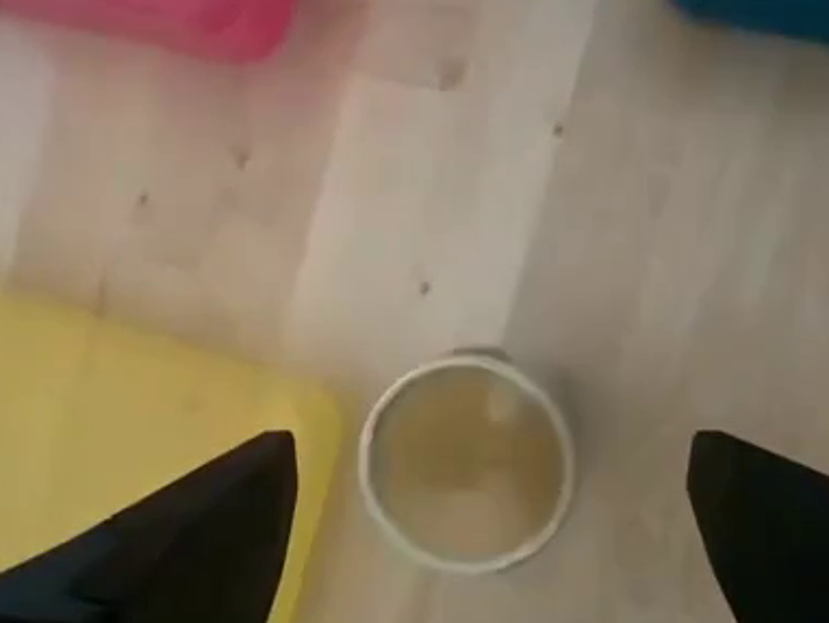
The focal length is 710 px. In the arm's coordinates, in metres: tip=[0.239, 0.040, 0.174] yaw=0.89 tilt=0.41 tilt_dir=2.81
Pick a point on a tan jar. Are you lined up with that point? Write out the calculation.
Tan jar: pixel (465, 467)
Where the gripper would land: (508, 434)
Gap right in the picture ~ -0.011 m
Gap up in the picture ~ -0.009 m
Picture right, in the arm's axes = (cos(yaw), sin(yaw)) = (cos(0.89), sin(0.89)) = (0.629, 0.777)
Picture up, in the arm's axes = (-sin(yaw), cos(yaw)) = (-0.777, 0.629)
Move = gap right * picture right + gap up * picture up = -0.011 * (0.629, 0.777) + (-0.009) * (-0.777, 0.629) = (0.000, -0.014) m
Goal = tip + move = (0.239, 0.040) + (0.000, -0.014) = (0.239, 0.026) m
Distance to move = sqrt(0.000**2 + (-0.014)**2) = 0.014 m
Lined up (within 0.02 m)? 0.014 < 0.02, so yes
